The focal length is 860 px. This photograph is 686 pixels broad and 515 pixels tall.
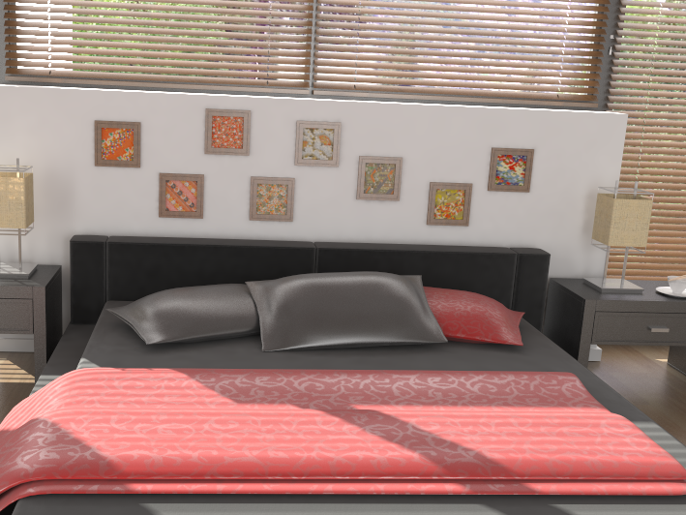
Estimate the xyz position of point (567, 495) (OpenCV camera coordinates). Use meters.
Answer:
(0.56, 0.60, 2.19)

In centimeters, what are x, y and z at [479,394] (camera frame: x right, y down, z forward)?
(44, 44, 277)

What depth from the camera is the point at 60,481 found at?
201 cm

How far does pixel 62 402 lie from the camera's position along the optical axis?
8.16 feet

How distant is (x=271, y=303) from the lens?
329cm

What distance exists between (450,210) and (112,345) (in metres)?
1.74

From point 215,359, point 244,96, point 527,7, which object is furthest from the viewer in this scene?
point 527,7

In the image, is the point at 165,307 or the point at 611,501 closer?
the point at 611,501

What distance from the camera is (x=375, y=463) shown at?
2177mm

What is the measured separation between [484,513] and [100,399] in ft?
3.83

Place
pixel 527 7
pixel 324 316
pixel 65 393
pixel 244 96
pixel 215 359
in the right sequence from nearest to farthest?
pixel 65 393 → pixel 215 359 → pixel 324 316 → pixel 244 96 → pixel 527 7

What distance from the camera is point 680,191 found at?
4526 millimetres

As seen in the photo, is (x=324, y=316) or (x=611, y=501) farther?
(x=324, y=316)

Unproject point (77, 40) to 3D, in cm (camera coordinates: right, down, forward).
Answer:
(-123, -100, 392)

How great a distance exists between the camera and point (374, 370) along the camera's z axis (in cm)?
291

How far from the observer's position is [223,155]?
3839 millimetres

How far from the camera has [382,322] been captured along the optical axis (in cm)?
325

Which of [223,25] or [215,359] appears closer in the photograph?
[215,359]

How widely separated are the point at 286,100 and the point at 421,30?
784mm

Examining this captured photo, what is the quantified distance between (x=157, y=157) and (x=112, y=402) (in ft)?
5.17

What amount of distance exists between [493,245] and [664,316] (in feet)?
2.64

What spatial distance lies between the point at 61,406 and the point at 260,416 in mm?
594

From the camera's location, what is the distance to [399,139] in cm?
395
